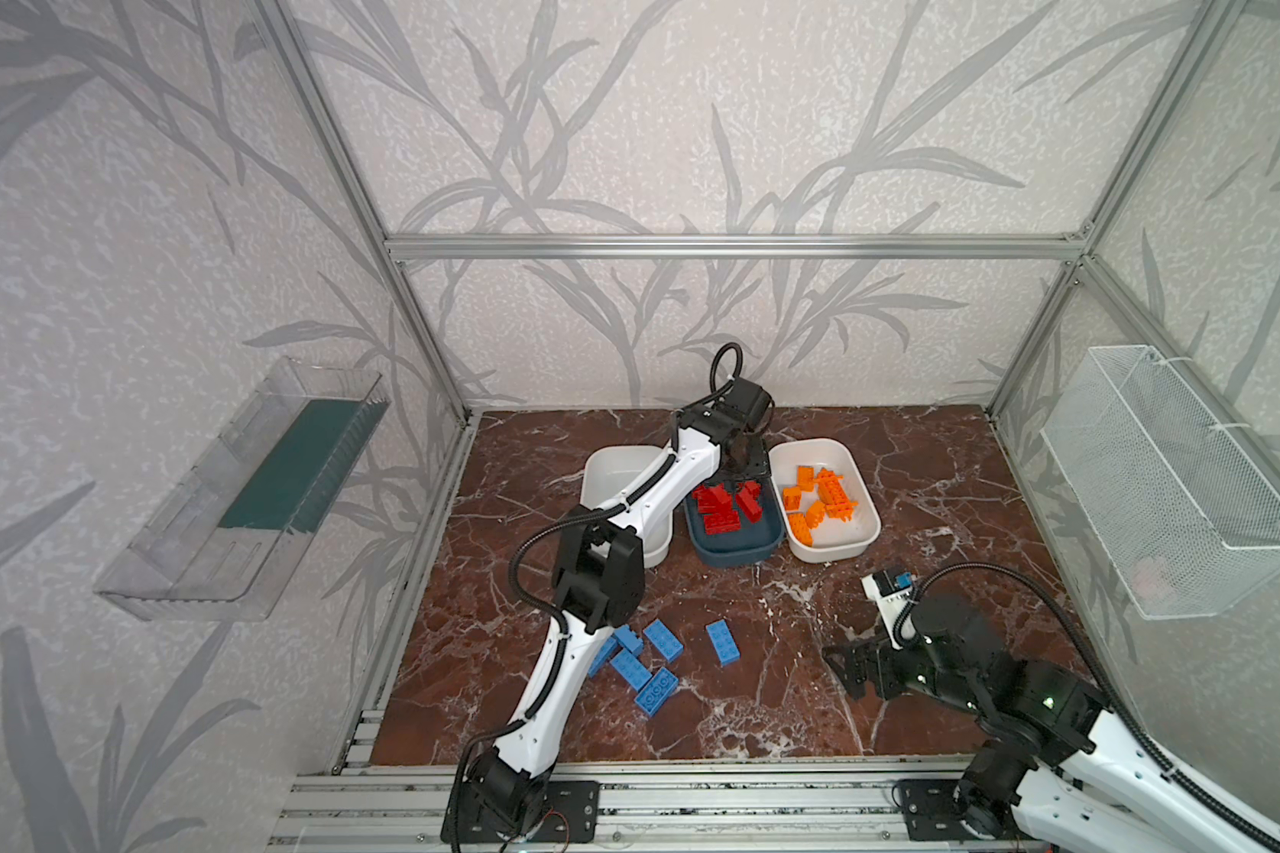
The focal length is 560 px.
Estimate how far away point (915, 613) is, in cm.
59.6
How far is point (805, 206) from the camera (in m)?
0.935
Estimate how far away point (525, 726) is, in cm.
64.4
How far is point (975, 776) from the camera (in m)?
0.670
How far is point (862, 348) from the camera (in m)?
1.157
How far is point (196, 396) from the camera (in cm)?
63.3
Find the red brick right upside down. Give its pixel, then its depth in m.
(717, 522), 1.021 m
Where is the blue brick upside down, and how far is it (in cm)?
(653, 695), 83.5 cm
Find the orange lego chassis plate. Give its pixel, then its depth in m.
(833, 494), 1.035 m
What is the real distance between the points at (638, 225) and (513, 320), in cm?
32.1
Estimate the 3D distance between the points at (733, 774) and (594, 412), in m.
0.758
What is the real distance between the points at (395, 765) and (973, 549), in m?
0.986
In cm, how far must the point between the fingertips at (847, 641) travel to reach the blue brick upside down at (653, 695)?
29.7
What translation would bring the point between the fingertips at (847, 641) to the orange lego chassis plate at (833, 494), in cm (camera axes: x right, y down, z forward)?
4.4, -18.0, 27.8
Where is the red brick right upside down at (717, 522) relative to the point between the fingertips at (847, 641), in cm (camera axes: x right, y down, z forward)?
-16.8, -13.1, 26.3
